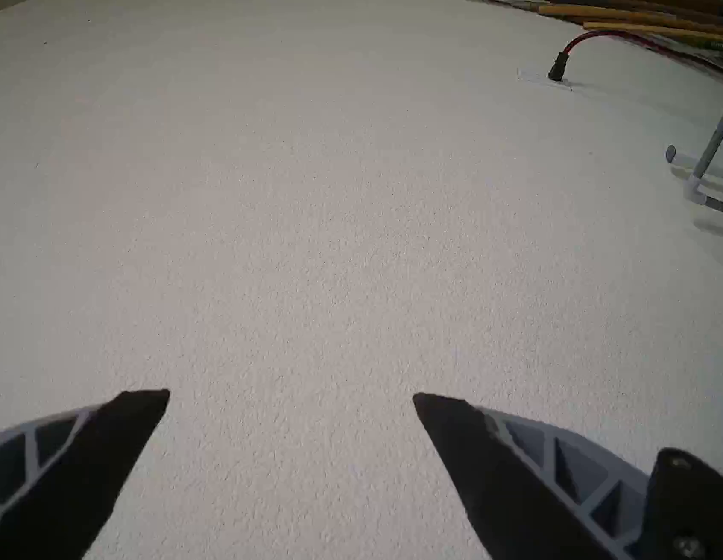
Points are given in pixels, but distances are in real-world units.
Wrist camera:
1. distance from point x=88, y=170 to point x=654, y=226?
It comes to 72.6cm.
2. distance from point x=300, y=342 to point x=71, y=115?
It comes to 58.9cm.
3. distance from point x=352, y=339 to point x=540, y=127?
It comes to 54.5cm.
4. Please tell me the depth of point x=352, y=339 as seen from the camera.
Estimated at 34.5cm.
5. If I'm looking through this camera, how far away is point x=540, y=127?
Maybe 69.0cm.
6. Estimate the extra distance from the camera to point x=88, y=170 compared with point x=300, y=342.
It's 14.3cm farther away.
